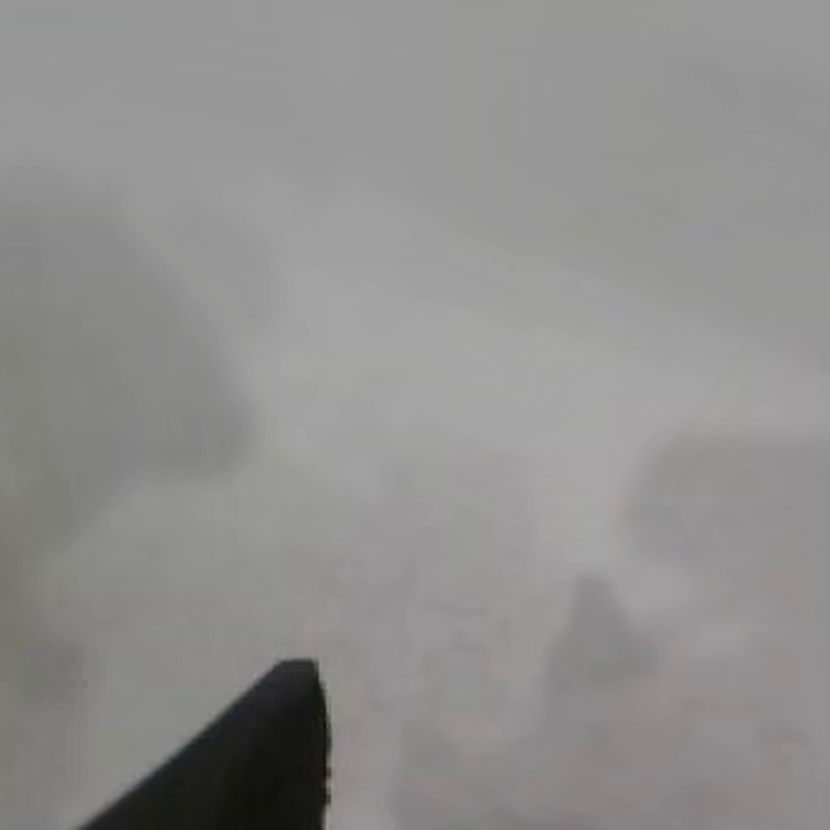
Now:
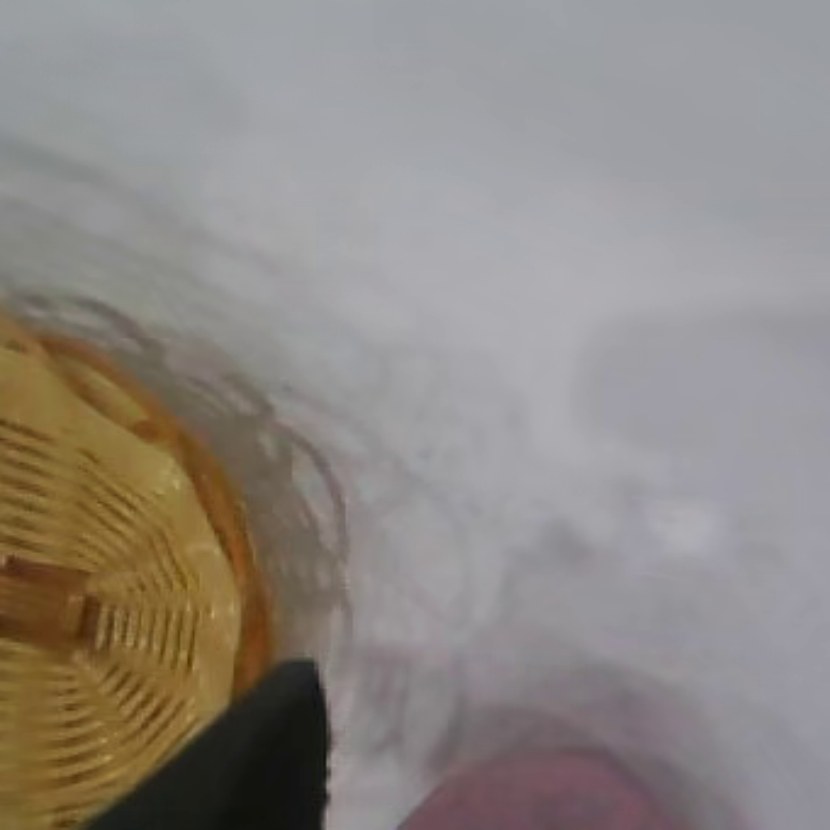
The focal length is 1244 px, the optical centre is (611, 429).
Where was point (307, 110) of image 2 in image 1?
[334, 325]
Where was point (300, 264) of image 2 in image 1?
[329, 468]
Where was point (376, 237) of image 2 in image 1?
[400, 439]
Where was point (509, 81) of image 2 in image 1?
[520, 290]
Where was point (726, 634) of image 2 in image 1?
[753, 815]
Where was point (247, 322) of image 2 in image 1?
[280, 526]
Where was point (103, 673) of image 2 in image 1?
out of view
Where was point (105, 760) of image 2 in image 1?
out of view
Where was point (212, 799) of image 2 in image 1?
on the gripper
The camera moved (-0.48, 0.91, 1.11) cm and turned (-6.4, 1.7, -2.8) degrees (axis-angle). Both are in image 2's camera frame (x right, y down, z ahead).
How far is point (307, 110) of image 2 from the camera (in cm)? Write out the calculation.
Match in image 1: (334, 325)
Lens distortion: small
Corrected for the turn = (334, 325) rotated by (6.4, -1.7, 2.8) degrees = (299, 167)
Parallax in y = 167 - 110 = 57 px
Pixels from centre = 167 - 429 = -262 px
Depth = (focal length × move down - pixels from centre × move ahead) / parallax = (1244 × 0.91 - (-262) × 1.11) / 57 = (1132.04 - (-290.82)) / 57 = 1422.86 / 57 = 25.0 cm
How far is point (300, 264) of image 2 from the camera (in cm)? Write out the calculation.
Match in image 1: (329, 468)
Lens distortion: small
Corrected for the turn = (329, 468) rotated by (6.4, -1.7, 2.8) degrees = (291, 314)
Parallax in y = 314 - 264 = 50 px
Pixels from centre = 314 - 429 = -115 px
Depth = (focal length × move down - pixels from centre × move ahead) / parallax = (1244 × 0.91 - (-115) × 1.11) / 50 = (1132.04 - (-127.65)) / 50 = 1259.69 / 50 = 25.2 cm
